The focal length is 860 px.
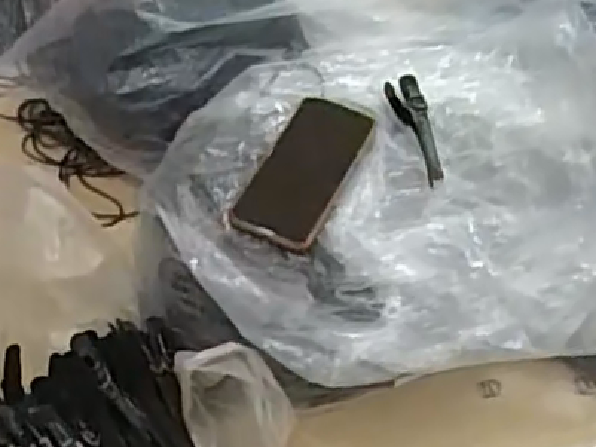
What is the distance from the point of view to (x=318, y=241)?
2.420 feet

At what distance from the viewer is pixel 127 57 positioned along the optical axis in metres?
0.891

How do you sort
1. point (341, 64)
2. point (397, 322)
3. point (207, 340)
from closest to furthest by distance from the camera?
point (397, 322)
point (207, 340)
point (341, 64)

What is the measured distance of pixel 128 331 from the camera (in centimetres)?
74.0

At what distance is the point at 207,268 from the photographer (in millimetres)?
739

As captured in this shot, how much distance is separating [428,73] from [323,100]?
0.124 meters

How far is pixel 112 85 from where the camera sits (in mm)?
885

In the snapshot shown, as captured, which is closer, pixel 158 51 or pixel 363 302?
pixel 363 302

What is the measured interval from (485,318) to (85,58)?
0.483 metres

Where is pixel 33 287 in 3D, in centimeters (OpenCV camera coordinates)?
(-24.7, 6.0, 79.2)

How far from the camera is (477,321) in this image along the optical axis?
714mm

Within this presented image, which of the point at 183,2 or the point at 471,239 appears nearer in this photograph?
the point at 471,239

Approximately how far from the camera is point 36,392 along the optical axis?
2.410ft

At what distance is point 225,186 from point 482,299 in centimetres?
24.3

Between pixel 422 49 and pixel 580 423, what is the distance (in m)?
0.408

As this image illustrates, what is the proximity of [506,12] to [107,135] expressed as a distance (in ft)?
1.526

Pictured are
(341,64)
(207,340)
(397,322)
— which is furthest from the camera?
(341,64)

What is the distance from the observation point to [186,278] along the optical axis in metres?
0.750

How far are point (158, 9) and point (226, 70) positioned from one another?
94 mm

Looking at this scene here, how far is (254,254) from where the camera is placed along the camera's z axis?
0.740 metres

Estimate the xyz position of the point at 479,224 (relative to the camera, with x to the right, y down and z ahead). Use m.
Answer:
(0.157, 0.002, 0.749)

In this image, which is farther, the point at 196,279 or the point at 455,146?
the point at 455,146

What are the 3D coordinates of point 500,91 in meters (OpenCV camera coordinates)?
(0.197, -0.129, 0.851)
